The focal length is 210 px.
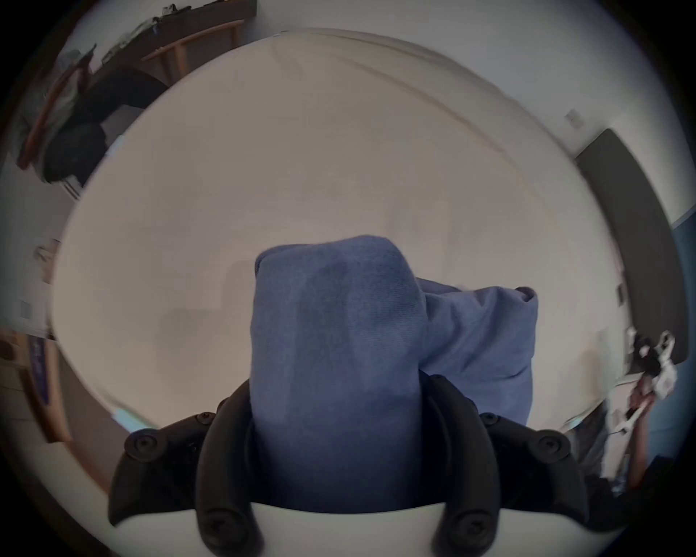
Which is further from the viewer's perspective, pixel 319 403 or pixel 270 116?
pixel 270 116

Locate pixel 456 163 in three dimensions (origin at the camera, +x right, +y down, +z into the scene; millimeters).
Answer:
(153, -164, 235)

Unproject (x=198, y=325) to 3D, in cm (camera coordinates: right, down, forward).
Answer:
(-13.6, 4.1, 15.1)

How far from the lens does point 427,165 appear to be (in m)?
0.22

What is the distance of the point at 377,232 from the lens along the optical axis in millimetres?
180

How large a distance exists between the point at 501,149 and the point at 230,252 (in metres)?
0.51

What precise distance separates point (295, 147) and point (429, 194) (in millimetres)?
158

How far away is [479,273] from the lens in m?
0.19

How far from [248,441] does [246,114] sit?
1.107ft

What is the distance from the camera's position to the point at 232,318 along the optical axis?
158 millimetres

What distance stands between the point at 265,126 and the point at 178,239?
0.556ft

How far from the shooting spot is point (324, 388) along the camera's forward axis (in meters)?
0.07

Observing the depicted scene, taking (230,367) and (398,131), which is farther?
(398,131)

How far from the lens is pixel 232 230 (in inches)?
6.62

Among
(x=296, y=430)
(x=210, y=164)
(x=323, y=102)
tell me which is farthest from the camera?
(x=323, y=102)

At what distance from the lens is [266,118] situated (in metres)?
0.20

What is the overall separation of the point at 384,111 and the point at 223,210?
0.27m

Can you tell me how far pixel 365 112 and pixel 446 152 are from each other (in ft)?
0.43

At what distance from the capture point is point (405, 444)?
2.76 inches

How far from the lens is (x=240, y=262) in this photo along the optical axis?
166mm

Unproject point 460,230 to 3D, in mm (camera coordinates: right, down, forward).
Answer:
(121, -53, 198)

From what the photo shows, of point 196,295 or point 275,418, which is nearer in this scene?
point 275,418

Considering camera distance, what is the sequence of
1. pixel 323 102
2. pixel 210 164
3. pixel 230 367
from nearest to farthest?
pixel 230 367 → pixel 210 164 → pixel 323 102
